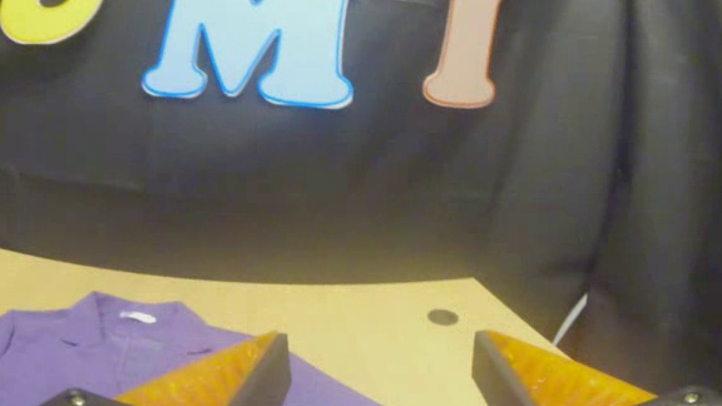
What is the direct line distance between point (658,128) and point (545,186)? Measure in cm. 26.1
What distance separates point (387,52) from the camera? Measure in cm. 59.9
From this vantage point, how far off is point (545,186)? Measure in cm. 69.6
